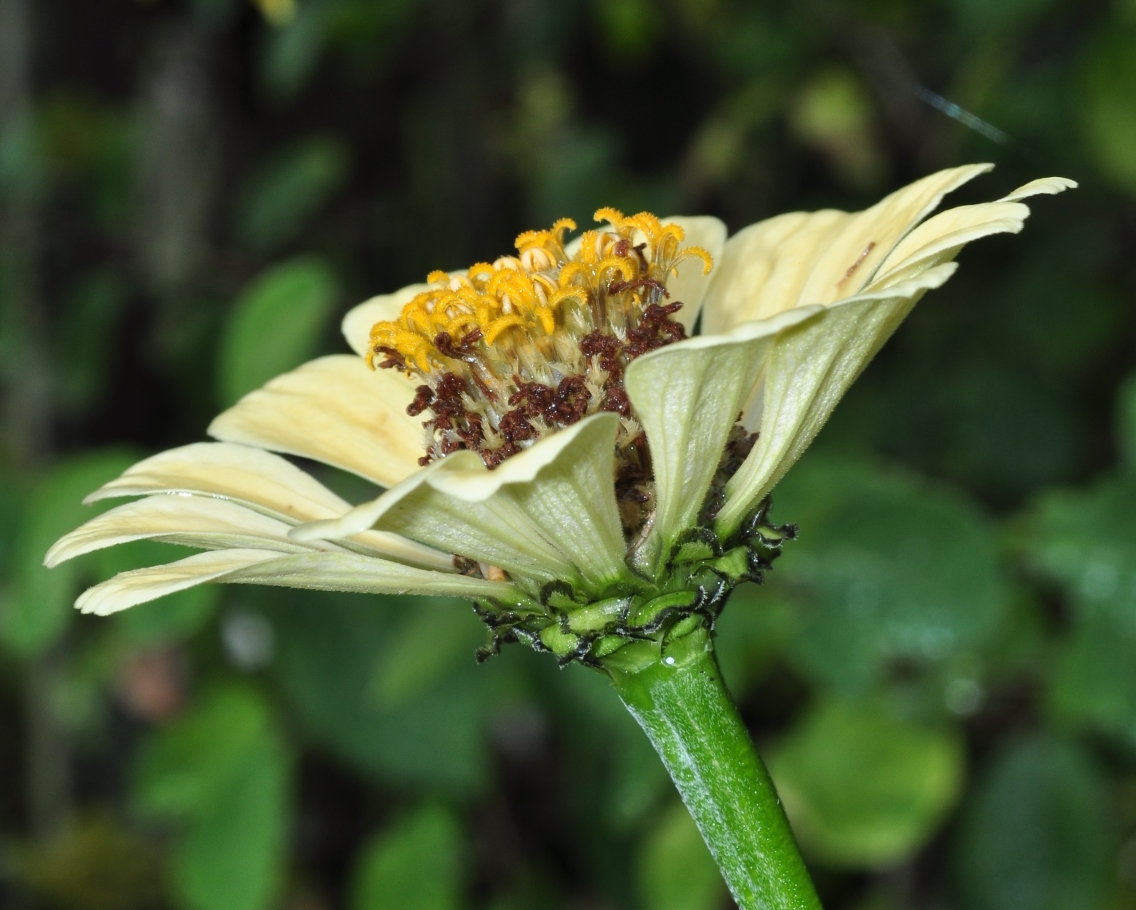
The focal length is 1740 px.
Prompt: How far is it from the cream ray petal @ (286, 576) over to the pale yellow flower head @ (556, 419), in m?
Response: 0.019 metres

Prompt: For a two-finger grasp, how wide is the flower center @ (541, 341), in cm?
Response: 2.0 centimetres

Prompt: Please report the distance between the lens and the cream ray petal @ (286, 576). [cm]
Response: 9.2 centimetres

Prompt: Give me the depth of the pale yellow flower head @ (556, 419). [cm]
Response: 10.1 centimetres

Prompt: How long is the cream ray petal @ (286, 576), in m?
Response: 0.024 metres

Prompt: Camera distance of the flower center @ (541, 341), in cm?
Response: 10.4 centimetres

